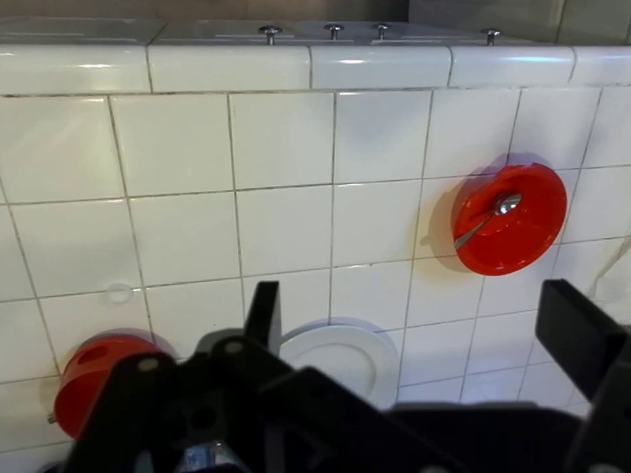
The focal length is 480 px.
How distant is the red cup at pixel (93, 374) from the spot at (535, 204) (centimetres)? approx. 54.8 cm
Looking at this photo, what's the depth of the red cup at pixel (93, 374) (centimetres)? approx. 50.8 cm
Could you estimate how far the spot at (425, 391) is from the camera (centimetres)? approx. 74.3 cm
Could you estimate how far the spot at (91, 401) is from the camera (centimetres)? approx. 55.7 cm
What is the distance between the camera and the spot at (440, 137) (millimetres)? approx. 552 mm
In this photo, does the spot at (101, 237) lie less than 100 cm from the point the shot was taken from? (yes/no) yes
